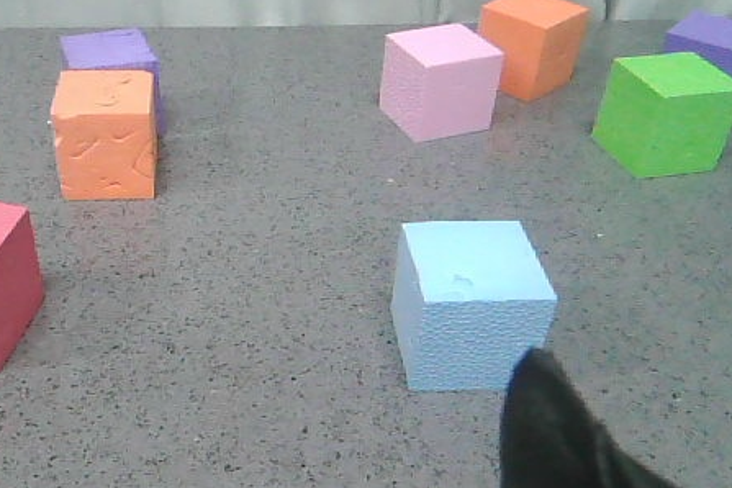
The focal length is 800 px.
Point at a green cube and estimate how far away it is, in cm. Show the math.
Position in the image: (670, 107)
Opposite edges: (641, 176), (690, 53)
Size in pixels = √((690 − 641)² + (176 − 53)²) = 132 px
True size ≈ 9.3 cm
Distance = focal length × true size ÷ size in pixels = 800 × 9.3 ÷ 132 = 56.4 cm
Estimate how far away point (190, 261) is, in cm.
47.1
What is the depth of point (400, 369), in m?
0.405
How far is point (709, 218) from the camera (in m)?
0.512
